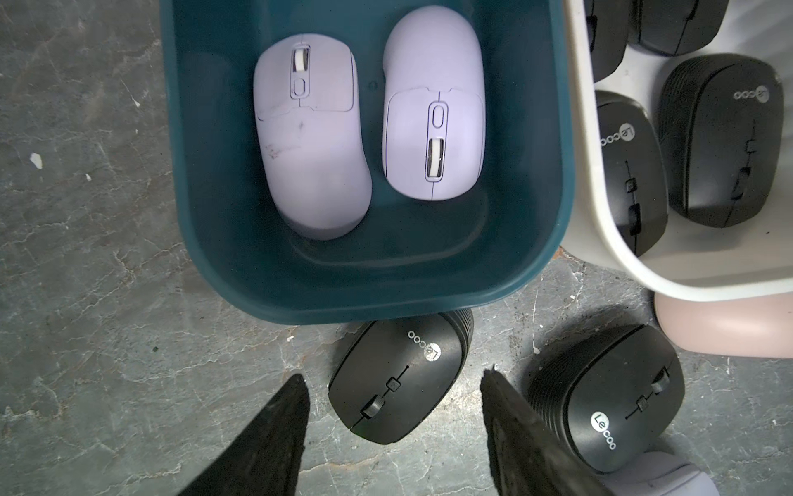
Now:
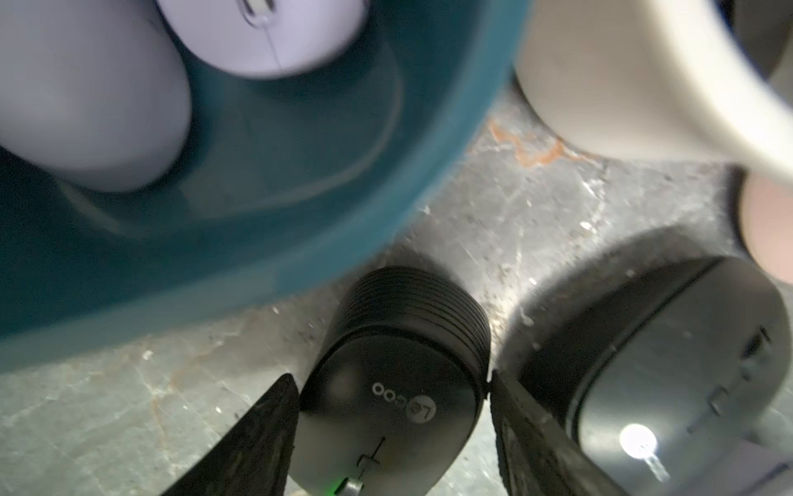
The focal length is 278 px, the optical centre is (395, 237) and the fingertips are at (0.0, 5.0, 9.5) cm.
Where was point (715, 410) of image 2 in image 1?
[640, 408]
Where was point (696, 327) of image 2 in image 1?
[629, 360]
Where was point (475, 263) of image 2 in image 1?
[508, 309]
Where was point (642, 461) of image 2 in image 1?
[601, 433]
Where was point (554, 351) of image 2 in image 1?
[552, 368]
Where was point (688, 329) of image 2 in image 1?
[625, 361]
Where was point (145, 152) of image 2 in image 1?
[344, 224]
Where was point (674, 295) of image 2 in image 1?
[619, 341]
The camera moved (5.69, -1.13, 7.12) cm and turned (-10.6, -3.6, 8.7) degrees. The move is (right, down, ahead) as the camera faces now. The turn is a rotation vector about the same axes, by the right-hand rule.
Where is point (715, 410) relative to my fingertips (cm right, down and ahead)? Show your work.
Same point in image 1: (640, 408)
Lens distortion: small
Corrected for the turn = (640, 408) rotated by (10.6, 3.6, -8.7) degrees = (670, 314)
Disparity in y = 314 - 410 = -96 px
Pixels from centre = 314 - 237 = 77 px
Depth = (focal length * move down - pixels from centre * move ahead) / disparity = (278 * (-1.13) - 77 * 7.12) / (-96) = (-314.14 - 548.24) / (-96) = -862.38 / (-96) = 9.0 cm
Right of the camera ~ 10.3 cm
Down from the camera ~ 5.3 cm
From the fingertips = (right, down, depth) - fingertips = (10.3, 5.3, 9.0) - (0.0, 5.0, 9.5) = (10.3, 0.3, -0.5) cm
Would closing now pinch that exact spot? no
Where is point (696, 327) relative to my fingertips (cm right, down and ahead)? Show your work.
Same point in image 1: (629, 360)
Lens distortion: small, but non-square pixels can throw off triangulation
Depth by eye ~ 8.6 cm
Right of the camera ~ 9.3 cm
Down from the camera ~ 2.6 cm
From the fingertips = (right, down, depth) - fingertips = (9.3, 2.6, 8.6) - (0.0, 5.0, 9.5) = (9.3, -2.4, -0.9) cm
Would closing now pinch that exact spot? no
